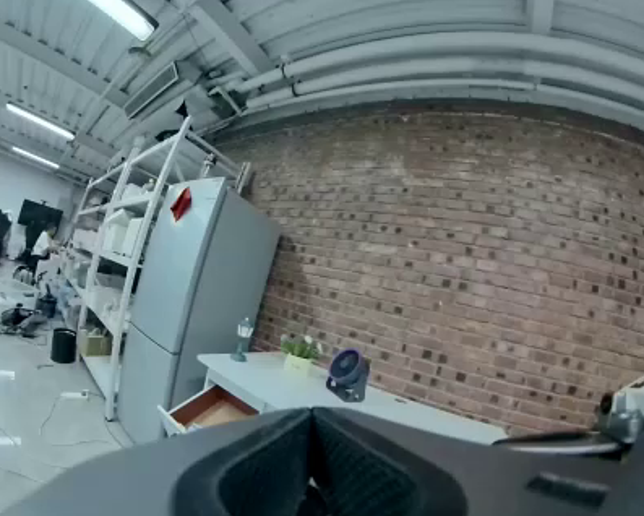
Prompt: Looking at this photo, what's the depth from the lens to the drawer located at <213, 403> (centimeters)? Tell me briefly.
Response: 88 cm.

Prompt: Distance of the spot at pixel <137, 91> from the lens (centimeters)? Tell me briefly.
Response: 217 cm.

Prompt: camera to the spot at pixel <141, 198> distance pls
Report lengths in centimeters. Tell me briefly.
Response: 136 cm or so.

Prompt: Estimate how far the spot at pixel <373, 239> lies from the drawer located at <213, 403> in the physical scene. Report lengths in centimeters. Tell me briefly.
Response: 113 cm

